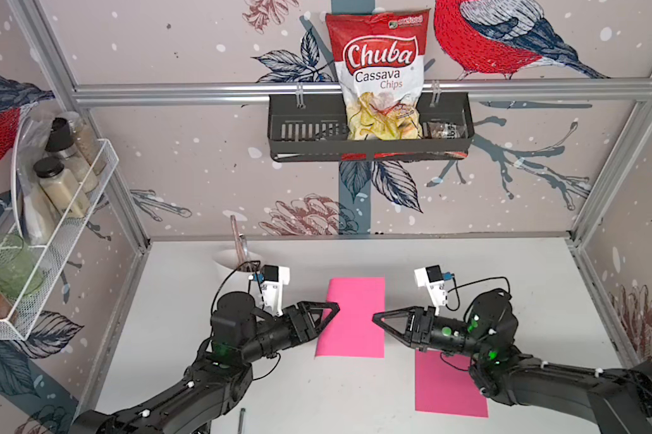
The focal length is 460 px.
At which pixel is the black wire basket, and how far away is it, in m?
(299, 124), 0.964 m
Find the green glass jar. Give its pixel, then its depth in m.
(7, 261), 0.704 m
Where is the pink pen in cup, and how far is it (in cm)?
(239, 241), 105.5 cm
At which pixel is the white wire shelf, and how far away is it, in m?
(61, 167), 0.773 m
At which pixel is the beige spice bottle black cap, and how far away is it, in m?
(61, 187), 0.773 m
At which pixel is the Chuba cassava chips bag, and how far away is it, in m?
(379, 55), 0.813 m
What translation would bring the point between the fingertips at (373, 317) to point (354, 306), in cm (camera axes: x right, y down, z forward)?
-3.3, -1.8, 1.0
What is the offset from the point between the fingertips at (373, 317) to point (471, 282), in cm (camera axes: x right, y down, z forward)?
16.5, -6.1, -2.2
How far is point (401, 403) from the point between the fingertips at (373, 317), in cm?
23.5
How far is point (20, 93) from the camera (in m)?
0.832
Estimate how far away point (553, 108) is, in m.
1.025
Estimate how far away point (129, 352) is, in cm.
102.5
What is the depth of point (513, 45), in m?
0.918
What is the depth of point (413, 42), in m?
0.816
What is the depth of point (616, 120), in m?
1.048
